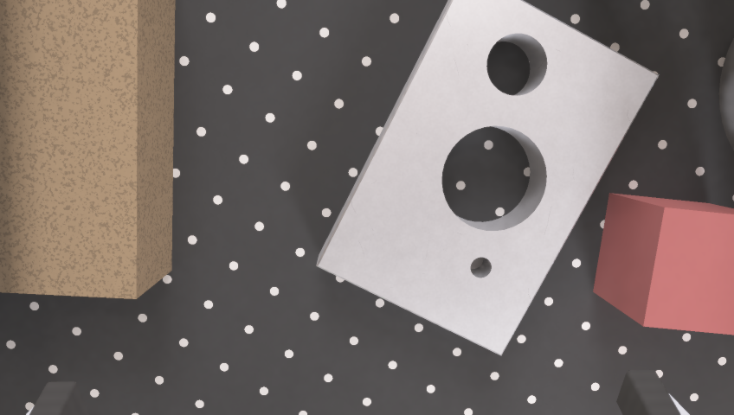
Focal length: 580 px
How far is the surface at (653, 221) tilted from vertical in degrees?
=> 0°.
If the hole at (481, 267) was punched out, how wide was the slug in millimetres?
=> 6 millimetres.
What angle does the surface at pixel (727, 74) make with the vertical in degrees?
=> 13°.
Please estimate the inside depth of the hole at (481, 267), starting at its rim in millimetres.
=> 11 millimetres.
